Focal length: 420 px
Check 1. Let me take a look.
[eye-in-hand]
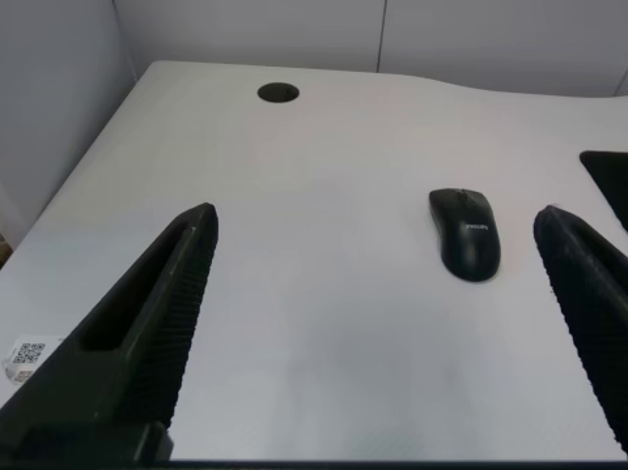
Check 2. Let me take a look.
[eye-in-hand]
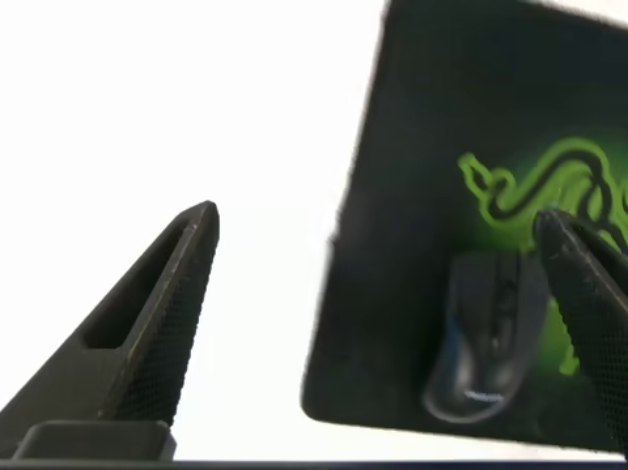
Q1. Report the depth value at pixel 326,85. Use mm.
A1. roughly 207 mm

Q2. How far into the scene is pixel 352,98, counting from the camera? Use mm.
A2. roughly 209 mm

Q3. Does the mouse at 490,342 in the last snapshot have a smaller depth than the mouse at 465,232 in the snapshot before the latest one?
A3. yes

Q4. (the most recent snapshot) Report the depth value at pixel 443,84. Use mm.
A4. roughly 208 mm

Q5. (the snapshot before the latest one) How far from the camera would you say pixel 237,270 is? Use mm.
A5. roughly 380 mm

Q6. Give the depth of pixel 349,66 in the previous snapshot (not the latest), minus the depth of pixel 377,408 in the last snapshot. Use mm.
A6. 434 mm

